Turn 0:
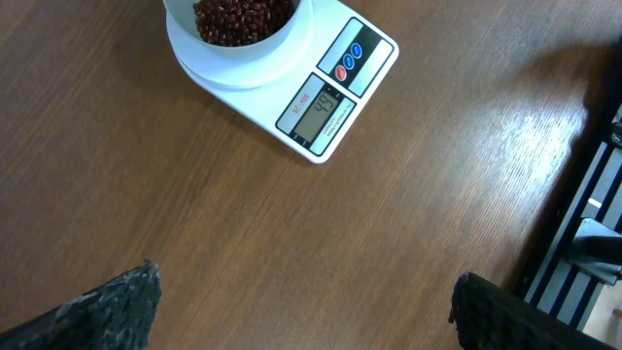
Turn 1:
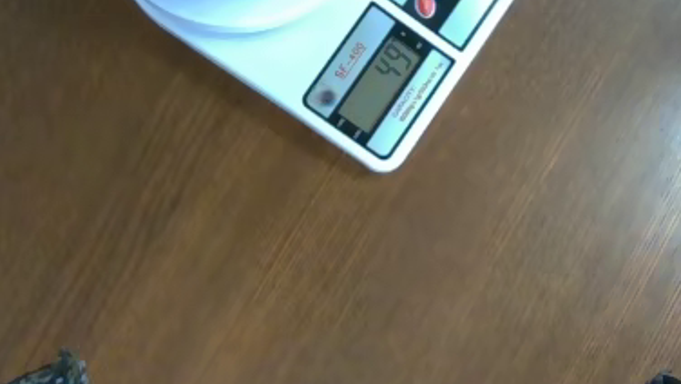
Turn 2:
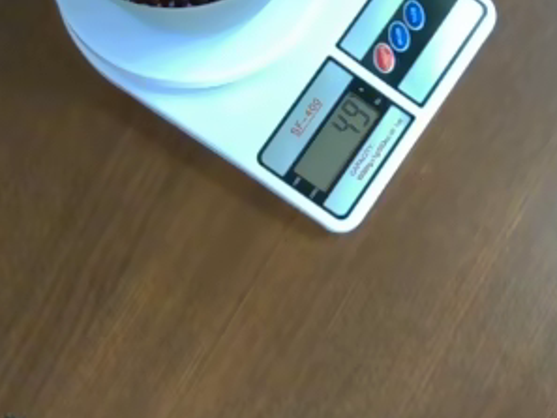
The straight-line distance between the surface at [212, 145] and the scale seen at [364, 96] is 0.082 m.
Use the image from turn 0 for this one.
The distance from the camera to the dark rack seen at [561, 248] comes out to 0.301 m.
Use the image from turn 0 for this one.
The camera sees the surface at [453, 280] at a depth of 0.314 m.
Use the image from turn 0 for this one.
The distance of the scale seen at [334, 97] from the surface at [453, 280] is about 0.218 m.
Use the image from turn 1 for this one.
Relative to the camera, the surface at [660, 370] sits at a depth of 0.307 m.
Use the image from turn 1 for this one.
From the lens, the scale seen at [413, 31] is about 0.317 m away.
